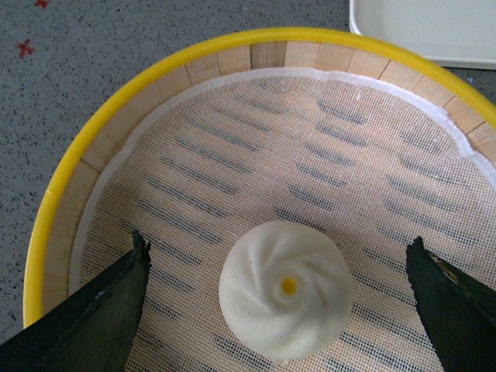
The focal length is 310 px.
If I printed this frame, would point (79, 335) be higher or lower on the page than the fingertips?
lower
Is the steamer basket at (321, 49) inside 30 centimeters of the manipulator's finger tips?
yes
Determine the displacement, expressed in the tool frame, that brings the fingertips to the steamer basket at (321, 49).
right by 2.8 centimeters; up by 5.3 centimeters; forward by 9.3 centimeters
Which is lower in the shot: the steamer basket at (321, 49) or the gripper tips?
the gripper tips
